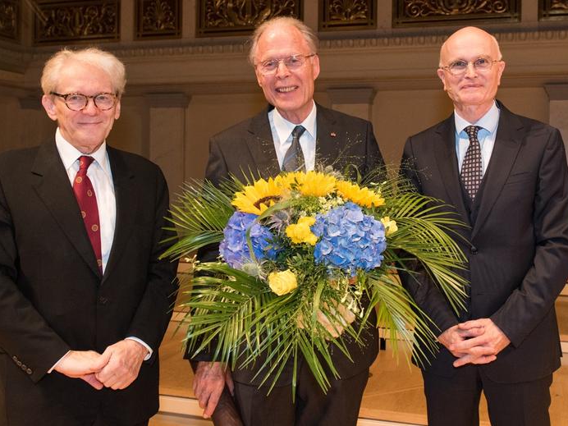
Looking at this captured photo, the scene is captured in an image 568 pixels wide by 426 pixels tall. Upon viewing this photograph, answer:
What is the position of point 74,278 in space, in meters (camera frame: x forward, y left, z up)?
(1.89, 0.61, -0.19)

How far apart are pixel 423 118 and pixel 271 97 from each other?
7.50 m

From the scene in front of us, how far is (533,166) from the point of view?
2071mm

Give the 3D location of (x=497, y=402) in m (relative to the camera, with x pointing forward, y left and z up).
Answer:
(2.07, -0.67, -0.60)

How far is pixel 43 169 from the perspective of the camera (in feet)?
6.35

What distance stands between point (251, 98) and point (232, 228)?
27.9ft

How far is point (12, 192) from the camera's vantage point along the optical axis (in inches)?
73.7

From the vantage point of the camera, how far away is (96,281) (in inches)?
75.8

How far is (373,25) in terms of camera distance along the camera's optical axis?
320 inches

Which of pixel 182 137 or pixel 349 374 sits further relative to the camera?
pixel 182 137

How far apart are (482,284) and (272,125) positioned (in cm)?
86

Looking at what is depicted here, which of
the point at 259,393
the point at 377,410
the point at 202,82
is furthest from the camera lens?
the point at 202,82

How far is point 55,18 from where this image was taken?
31.0ft

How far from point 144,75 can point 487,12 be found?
4466 millimetres

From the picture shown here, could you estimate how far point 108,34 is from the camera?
360 inches

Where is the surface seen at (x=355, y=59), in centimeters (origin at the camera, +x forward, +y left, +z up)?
(809, -88, 190)

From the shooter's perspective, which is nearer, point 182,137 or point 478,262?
point 478,262

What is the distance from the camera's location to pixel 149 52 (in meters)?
8.88

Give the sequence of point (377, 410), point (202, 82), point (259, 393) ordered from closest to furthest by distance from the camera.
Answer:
point (259, 393) < point (377, 410) < point (202, 82)

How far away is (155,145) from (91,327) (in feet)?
26.9

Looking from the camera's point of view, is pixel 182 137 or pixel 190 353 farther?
pixel 182 137

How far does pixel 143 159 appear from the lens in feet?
7.08

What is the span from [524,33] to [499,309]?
6.32m
